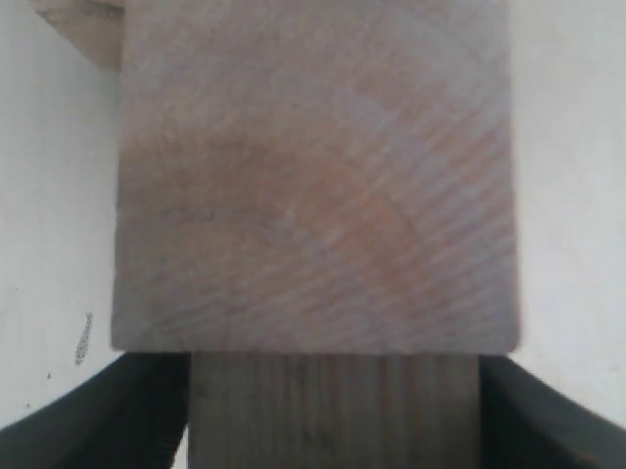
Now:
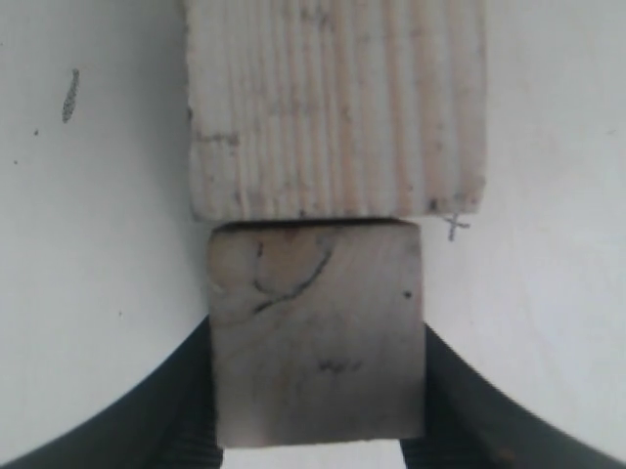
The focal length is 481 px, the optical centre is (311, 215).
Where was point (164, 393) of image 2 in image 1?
on the gripper
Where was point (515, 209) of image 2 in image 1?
hidden
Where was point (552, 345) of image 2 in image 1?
out of view
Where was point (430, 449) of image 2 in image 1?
on the gripper
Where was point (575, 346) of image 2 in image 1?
out of view
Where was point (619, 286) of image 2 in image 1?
out of view
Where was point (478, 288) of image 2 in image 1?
out of view
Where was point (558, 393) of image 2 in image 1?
out of view
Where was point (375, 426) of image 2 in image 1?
on the gripper
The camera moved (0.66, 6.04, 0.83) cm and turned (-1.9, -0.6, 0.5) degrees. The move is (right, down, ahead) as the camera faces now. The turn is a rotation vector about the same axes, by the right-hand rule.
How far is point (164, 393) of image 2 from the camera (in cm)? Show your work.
In image 1: it moves with the camera, so can't triangulate
Depth by eye ≈ 7.7 cm
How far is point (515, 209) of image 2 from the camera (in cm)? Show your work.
In image 1: hidden, so can't triangulate
Depth by eye ≈ 13.4 cm
